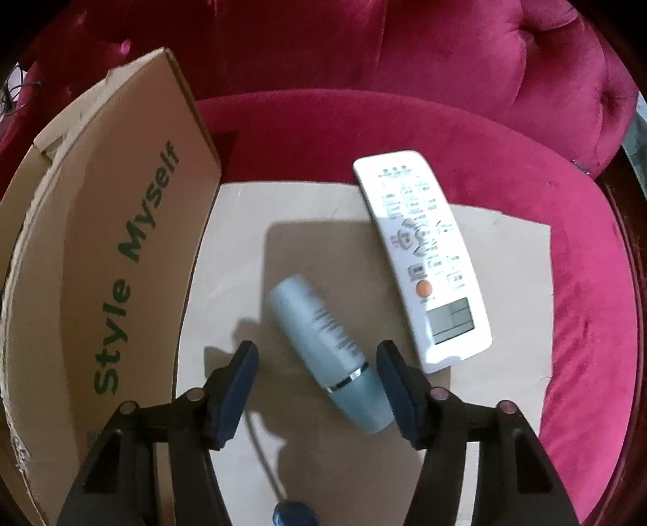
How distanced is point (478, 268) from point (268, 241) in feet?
0.440

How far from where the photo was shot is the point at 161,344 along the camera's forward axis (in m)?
0.116

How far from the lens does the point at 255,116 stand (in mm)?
201

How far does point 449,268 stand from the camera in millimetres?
122

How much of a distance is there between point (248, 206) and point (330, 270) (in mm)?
72

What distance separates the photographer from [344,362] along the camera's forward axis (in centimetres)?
10.6

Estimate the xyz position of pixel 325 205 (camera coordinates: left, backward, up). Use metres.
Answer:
(-0.004, -0.154, 0.048)

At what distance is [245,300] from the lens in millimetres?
142

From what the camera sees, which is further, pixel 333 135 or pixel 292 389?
pixel 333 135

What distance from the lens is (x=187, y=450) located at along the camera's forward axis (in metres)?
0.048

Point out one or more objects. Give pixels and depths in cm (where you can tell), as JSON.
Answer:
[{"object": "beige sheet", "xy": [506, 259], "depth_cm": 13.5}, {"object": "white remote control", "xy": [421, 259], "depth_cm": 12.4}, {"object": "blue knob", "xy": [293, 514]}, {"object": "pale blue bottle", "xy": [324, 344], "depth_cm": 10.8}]

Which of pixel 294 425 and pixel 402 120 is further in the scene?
pixel 402 120

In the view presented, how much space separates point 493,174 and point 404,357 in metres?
0.174

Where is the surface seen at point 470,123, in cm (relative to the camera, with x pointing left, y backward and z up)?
(-16.3, -19.1, 16.8)

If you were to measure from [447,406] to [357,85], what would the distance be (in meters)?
0.305

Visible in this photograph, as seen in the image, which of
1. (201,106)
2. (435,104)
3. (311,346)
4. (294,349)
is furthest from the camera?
(201,106)

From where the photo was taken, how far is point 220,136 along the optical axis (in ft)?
0.627

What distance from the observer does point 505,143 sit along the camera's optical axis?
181 millimetres
